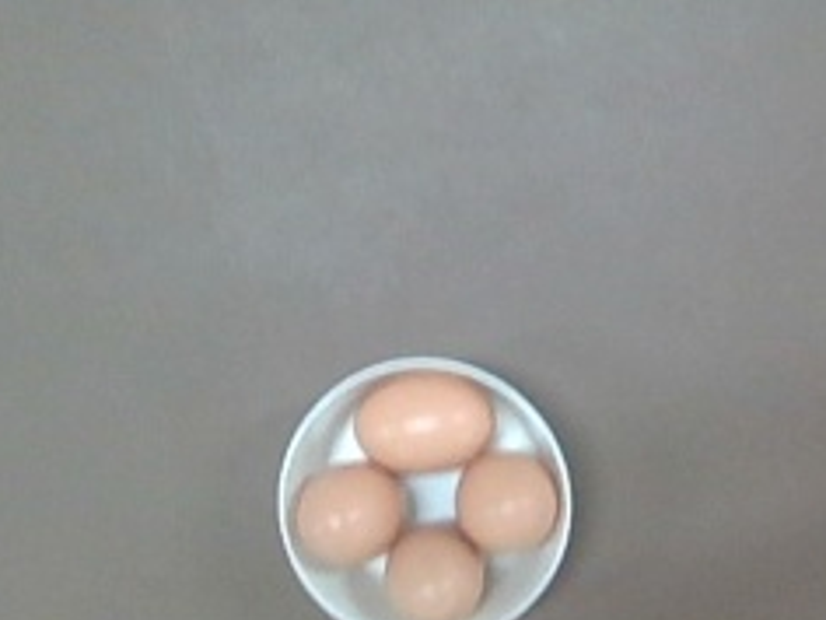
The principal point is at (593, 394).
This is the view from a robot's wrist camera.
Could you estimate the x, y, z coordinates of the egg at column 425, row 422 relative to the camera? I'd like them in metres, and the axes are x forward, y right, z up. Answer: [0.551, -0.068, -0.011]
